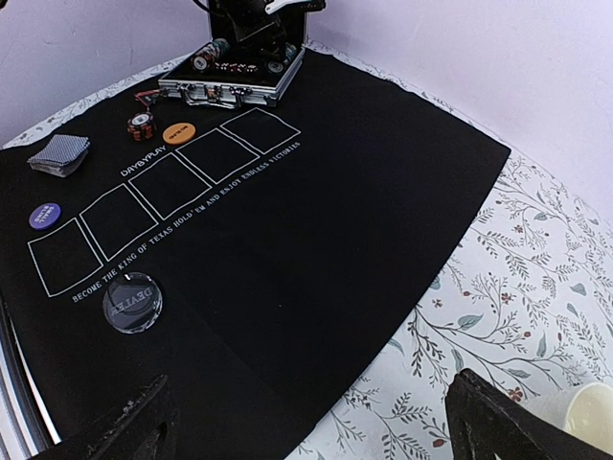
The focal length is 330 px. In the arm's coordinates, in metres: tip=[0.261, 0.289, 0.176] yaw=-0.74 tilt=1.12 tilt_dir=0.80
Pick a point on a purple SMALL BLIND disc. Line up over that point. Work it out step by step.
Purple SMALL BLIND disc: pixel (48, 213)
Going straight down, the gripper lands at: (300, 430)
Offset right in the picture ≈ -0.319 m
Offset up in the picture ≈ 0.206 m
Picture right, in the arm's axes = (cos(yaw), sin(yaw)) = (cos(-0.74), sin(-0.74)) = (0.738, -0.674)
Picture up, in the arm's axes = (-sin(yaw), cos(yaw)) = (0.674, 0.738)
Move = offset right × picture right + offset up × picture up = -0.319 × (0.738, -0.674) + 0.206 × (0.674, 0.738) = (-0.097, 0.367) m
Target = tip + move = (0.261, 0.289) + (-0.097, 0.367) = (0.164, 0.656) m
Length of the move = √((-0.097)² + 0.367²) = 0.380 m
Already lined up (within 0.02 m)? 0.380 ≥ 0.02, so no
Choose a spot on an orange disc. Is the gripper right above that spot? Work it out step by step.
Orange disc: pixel (179, 133)
Going straight down, the gripper lands at: (300, 430)
Offset right in the picture ≈ -0.171 m
Offset up in the picture ≈ 0.358 m
Picture right, in the arm's axes = (cos(yaw), sin(yaw)) = (cos(-0.74), sin(-0.74)) = (0.738, -0.674)
Picture up, in the arm's axes = (-sin(yaw), cos(yaw)) = (0.674, 0.738)
Move = offset right × picture right + offset up × picture up = -0.171 × (0.738, -0.674) + 0.358 × (0.674, 0.738) = (0.115, 0.379) m
Target = tip + move = (0.261, 0.289) + (0.115, 0.379) = (0.376, 0.668) m
Length of the move = √(0.115² + 0.379²) = 0.396 m
Lined up (within 0.02 m)? 0.396 ≥ 0.02, so no
